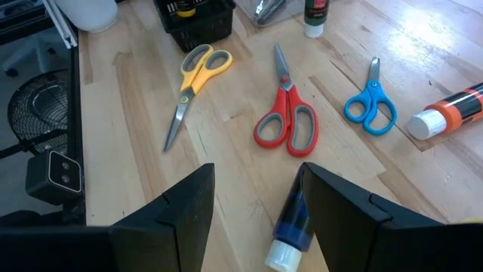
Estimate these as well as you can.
<question>Can you confirm the jaws are lined up with the blue stick seen at x=293, y=226 to within 0.041 m? Return a boolean.</question>
<answer>false</answer>
<question>Tell me how much farther the gripper must advance to line up with the blue stick seen at x=293, y=226. In m, please. Digits only.</question>
<answer>0.073</answer>
